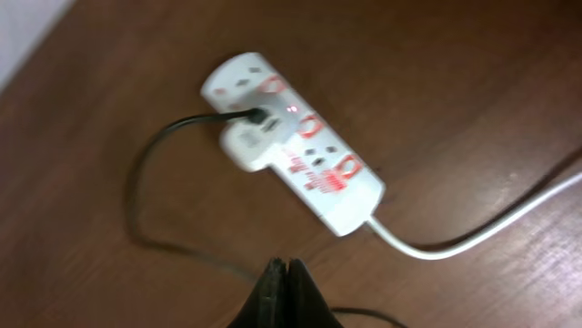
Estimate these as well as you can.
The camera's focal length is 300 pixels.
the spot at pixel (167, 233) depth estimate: 34 cm.
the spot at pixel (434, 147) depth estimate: 30 cm.
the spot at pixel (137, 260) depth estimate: 34 cm.
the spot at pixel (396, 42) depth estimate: 30 cm.
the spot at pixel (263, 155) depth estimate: 26 cm.
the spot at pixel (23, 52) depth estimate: 35 cm.
